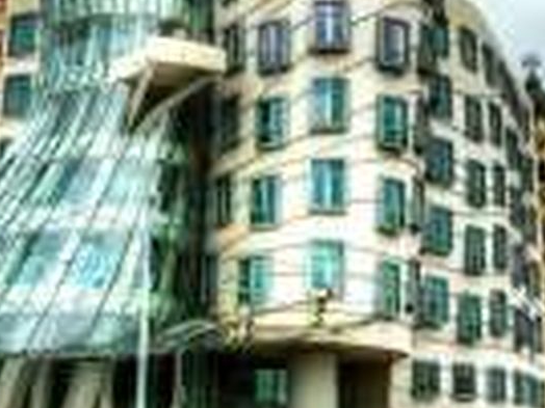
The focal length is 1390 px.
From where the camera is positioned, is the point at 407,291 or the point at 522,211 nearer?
the point at 407,291

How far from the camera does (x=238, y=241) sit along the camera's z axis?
55016 millimetres

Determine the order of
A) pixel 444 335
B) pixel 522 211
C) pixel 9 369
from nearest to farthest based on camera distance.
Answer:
pixel 9 369
pixel 444 335
pixel 522 211

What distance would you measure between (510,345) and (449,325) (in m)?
7.07

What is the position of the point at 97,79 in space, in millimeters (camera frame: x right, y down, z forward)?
(-7127, -5070, 56387)

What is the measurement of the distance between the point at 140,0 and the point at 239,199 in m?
9.55

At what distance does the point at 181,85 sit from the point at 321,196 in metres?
7.58

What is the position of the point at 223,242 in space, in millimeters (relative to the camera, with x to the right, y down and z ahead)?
(-1976, 1532, 55908)

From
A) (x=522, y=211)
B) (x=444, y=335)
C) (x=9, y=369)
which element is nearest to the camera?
(x=9, y=369)

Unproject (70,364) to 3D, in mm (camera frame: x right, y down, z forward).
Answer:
(-7531, 5990, 52154)

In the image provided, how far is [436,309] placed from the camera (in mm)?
60940

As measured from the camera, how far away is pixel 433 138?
62873 millimetres

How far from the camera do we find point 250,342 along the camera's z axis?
5196 cm

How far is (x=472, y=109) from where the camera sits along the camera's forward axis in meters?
67.3

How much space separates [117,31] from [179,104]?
4.13 meters

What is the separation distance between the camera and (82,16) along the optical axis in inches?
2290

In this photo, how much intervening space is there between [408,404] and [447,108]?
47.1 feet

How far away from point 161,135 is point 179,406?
10.5 metres

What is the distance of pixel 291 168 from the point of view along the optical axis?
53938 mm

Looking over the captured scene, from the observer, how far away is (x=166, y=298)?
5397 centimetres

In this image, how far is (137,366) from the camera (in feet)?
177

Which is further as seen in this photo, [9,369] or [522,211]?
[522,211]

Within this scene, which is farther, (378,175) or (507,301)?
(507,301)
